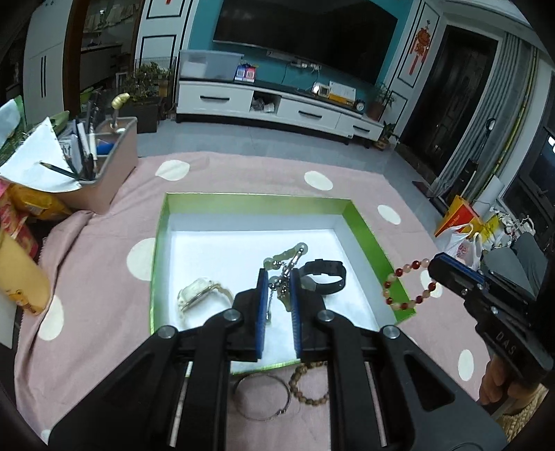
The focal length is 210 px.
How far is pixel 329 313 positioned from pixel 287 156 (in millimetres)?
1520

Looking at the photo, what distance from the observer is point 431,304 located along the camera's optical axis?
1.000ft

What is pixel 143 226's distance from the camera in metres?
0.274

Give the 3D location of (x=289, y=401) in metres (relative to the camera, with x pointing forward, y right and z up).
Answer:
(0.164, 0.012, -0.193)

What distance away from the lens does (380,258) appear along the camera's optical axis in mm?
264

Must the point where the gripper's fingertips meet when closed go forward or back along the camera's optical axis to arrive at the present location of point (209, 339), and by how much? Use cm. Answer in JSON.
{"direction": "back", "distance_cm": 6.7}

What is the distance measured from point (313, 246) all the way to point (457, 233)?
950 millimetres

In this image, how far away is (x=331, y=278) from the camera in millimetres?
299

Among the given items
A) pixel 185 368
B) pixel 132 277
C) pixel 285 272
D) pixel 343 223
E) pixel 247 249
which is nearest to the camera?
pixel 185 368

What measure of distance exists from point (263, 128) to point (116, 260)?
1770 mm

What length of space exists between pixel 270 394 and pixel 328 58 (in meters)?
2.237

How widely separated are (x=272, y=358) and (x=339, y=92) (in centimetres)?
228.9

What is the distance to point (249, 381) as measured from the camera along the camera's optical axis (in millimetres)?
176

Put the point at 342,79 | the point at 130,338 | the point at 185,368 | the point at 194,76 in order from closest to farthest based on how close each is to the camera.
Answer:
the point at 185,368, the point at 130,338, the point at 194,76, the point at 342,79

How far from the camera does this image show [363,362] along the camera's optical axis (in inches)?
2.06

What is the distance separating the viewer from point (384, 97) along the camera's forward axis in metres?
1.887

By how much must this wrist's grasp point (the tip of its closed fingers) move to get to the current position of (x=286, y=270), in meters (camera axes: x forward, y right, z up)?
(0.011, 0.006, 0.000)

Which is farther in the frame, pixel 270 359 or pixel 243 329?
pixel 270 359

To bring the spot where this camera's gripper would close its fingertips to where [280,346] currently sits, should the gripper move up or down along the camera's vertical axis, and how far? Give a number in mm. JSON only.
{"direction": "down", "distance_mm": 109}

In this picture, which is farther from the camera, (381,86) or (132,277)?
(381,86)

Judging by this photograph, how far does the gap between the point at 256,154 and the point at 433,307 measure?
1357 millimetres

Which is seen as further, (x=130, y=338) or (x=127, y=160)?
(x=127, y=160)

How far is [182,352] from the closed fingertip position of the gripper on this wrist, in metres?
0.078

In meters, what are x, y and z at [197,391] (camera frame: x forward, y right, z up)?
(0.041, -0.022, -0.047)

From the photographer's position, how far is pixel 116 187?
29.5 centimetres

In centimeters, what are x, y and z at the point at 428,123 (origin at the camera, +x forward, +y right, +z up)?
(214.8, 205.4, 131.6)

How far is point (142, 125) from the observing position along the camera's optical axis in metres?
1.246
